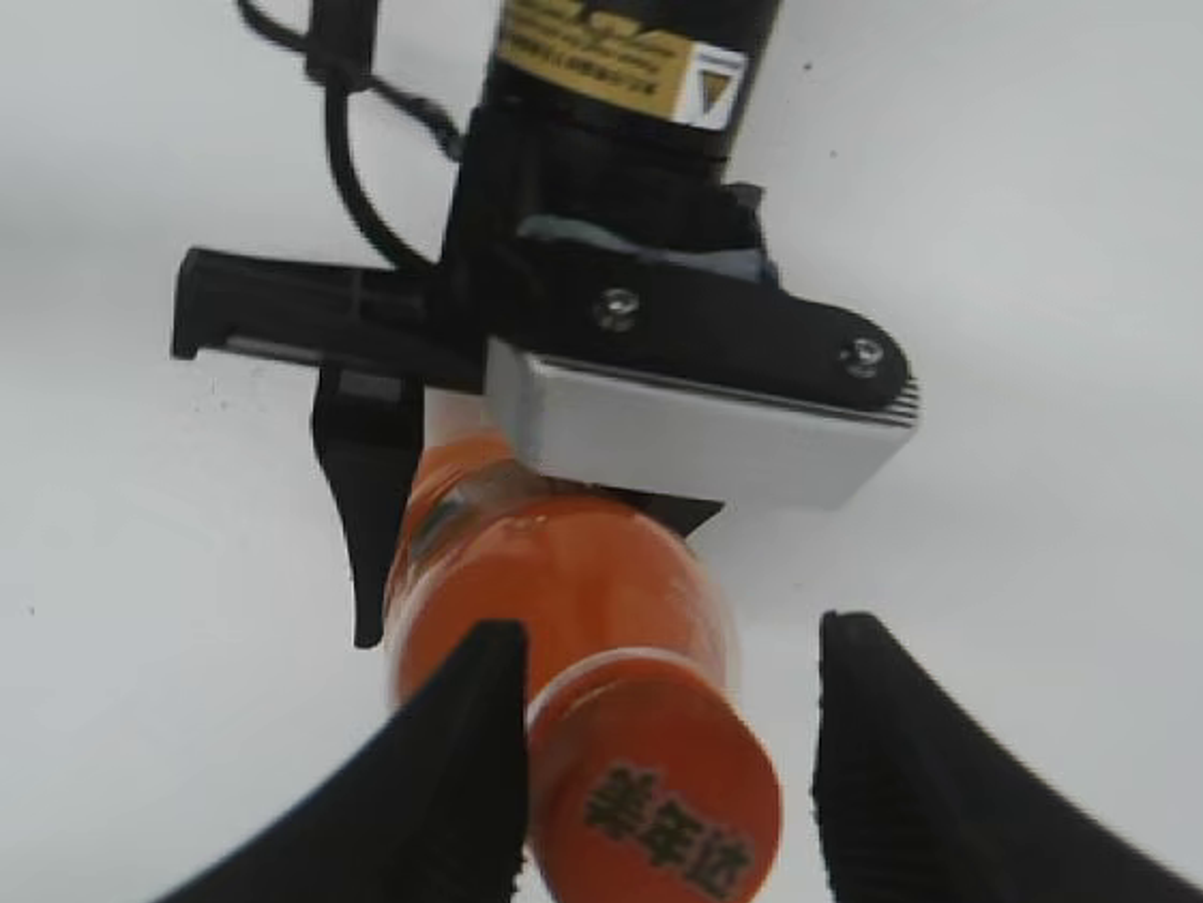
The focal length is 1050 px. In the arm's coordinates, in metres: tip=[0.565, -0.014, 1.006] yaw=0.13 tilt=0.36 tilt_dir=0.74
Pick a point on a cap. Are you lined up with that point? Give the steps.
Cap: at (655, 833)
Where the gripper would land: (678, 694)
Gap right in the image ≈ -0.004 m
Gap up in the image ≈ -0.015 m
Image right, in the arm's axes = (cos(yaw), sin(yaw)) = (cos(0.13), sin(0.13)) = (0.992, 0.130)
Image up, in the arm's axes = (-sin(yaw), cos(yaw)) = (-0.130, 0.992)
Move = gap right × image right + gap up × image up = -0.004 × (0.992, 0.130) + (-0.015) × (-0.130, 0.992) = (-0.002, -0.015) m
Goal = tip + move = (0.565, -0.014) + (-0.002, -0.015) = (0.563, -0.029) m
Length of the move = √((-0.002)² + (-0.015)²) = 0.015 m
Lined up (within 0.02 m)? 0.015 < 0.02, so yes
